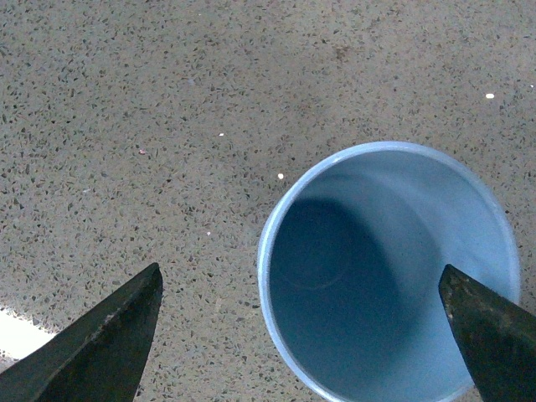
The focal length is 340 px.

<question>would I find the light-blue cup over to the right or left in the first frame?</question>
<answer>Right.</answer>
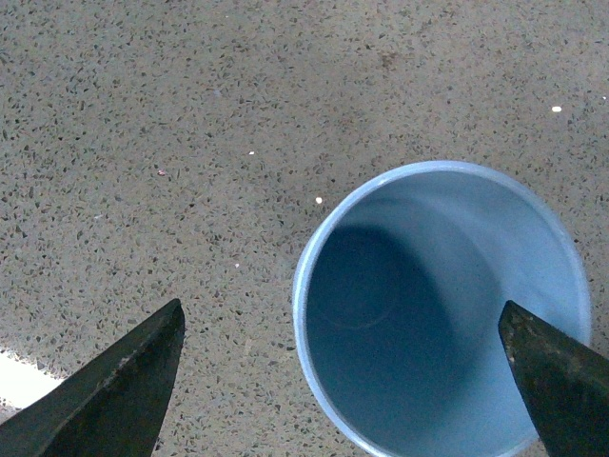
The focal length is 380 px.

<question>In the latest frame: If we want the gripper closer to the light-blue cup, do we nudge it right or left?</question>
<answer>Right.</answer>
